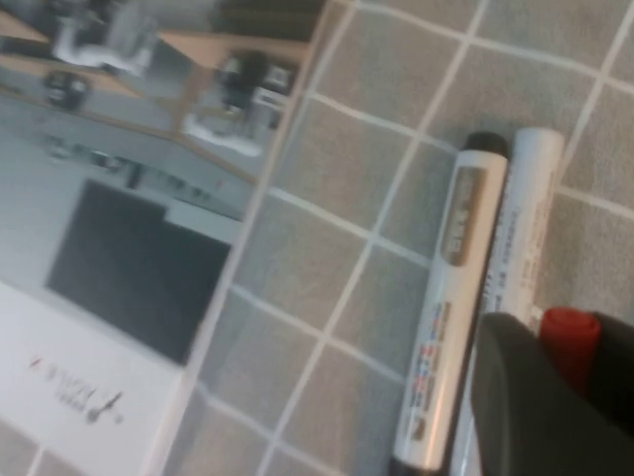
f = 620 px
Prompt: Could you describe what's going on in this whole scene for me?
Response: Two whitish, pen-shaped markers lie side by side on a grey tiled surface with pale grout lines. To the left is a shiny, clear-looking package with metallic-looking items and a dark rectangle inside. A dark gripper-like part with something red reaches in from the lower right.

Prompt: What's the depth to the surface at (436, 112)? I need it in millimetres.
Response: 218

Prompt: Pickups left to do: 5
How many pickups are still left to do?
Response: 5 pickups

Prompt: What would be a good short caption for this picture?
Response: Two white markers lie beside a shiny package on grey tiles.

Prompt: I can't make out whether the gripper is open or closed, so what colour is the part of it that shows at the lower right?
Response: It looks dark grey or black, with a bright red piece next to it.

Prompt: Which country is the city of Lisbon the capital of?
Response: Lisbon is the capital of Portugal.

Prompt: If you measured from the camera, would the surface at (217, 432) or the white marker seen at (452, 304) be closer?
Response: white marker seen at (452, 304)

